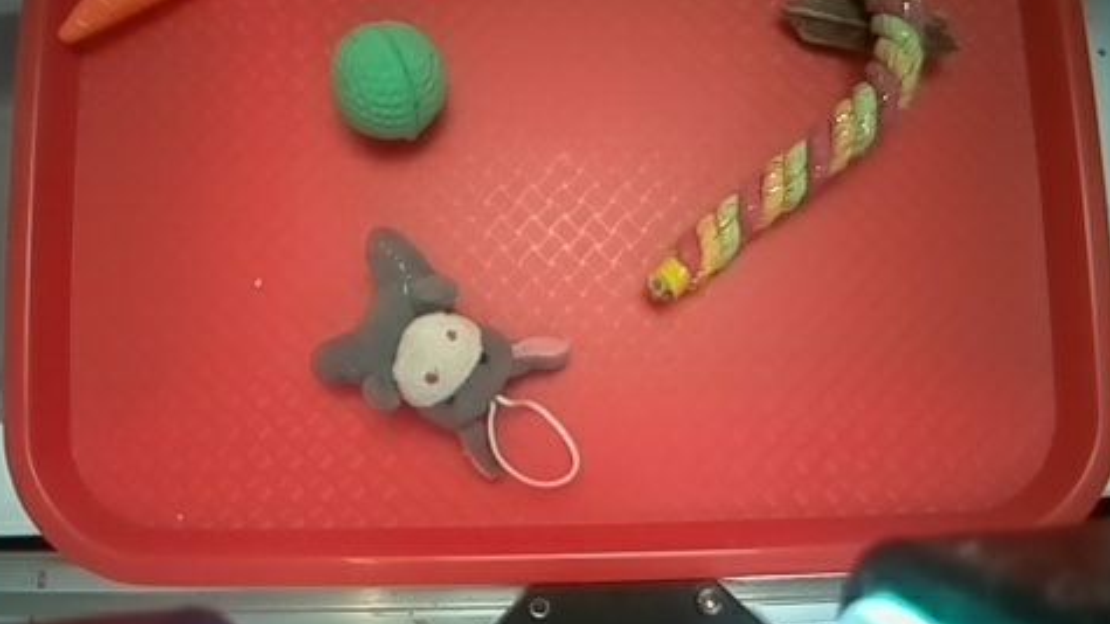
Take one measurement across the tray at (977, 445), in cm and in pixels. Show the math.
Physical size ≈ 39.0 cm
Edge pixels: (12, 197), (1104, 197)
Apparent size = 1104 - 12 = 1092 px
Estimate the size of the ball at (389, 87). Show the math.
Physical size ≈ 3.9 cm
Edge pixels: (389, 22), (389, 141)
Apparent size = 141 - 22 = 119 px
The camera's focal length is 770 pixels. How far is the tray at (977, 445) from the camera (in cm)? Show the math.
Depth = focal length * physical size / apparent size = 770 * 39.0 / 1092 = 27.5 cm
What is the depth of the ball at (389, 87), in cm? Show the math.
Depth = focal length * physical size / apparent size = 770 * 3.9 / 119 = 25.2 cm
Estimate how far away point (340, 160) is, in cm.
27.6
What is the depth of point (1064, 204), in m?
0.273
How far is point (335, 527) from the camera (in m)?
0.269
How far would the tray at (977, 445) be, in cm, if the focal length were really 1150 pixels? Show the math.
Depth = focal length * physical size / apparent size = 1150 * 39.0 / 1092 = 41.1 cm
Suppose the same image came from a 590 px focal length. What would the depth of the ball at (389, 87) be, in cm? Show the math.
Depth = focal length * physical size / apparent size = 590 * 3.9 / 119 = 19.3 cm
